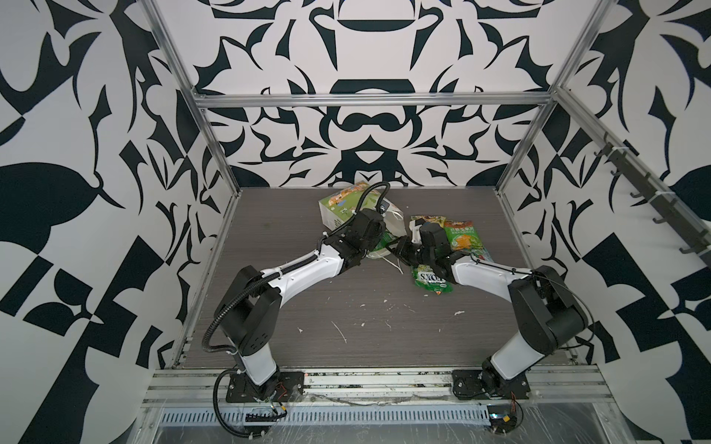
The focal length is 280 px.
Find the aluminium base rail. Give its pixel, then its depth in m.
(573, 385), 0.769 m
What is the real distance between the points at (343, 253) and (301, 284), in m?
0.122
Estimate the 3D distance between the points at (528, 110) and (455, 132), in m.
0.254
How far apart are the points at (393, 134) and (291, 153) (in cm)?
41.7
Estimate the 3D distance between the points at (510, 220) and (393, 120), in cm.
65.0
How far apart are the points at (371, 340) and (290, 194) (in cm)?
70.9
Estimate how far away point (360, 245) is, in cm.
66.3
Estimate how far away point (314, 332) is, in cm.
85.2
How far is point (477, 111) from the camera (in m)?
1.007
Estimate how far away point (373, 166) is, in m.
1.181
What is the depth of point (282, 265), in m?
0.530
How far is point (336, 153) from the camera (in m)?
1.149
